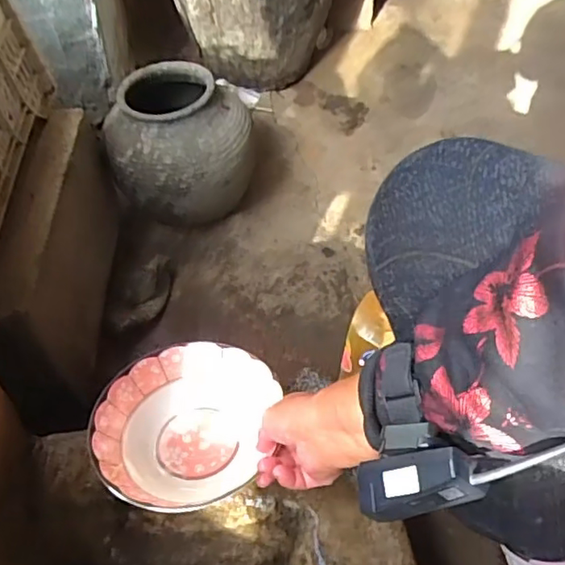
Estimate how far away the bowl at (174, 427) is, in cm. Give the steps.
Edge pixels: (99, 399), (281, 399)
True size: about 16.7 cm
Size in the image = 281 - 99 = 182 px
Focal length: about 590 px
Depth = focal length * true size / size in the image = 590 * 16.7 / 182 = 54.1 cm
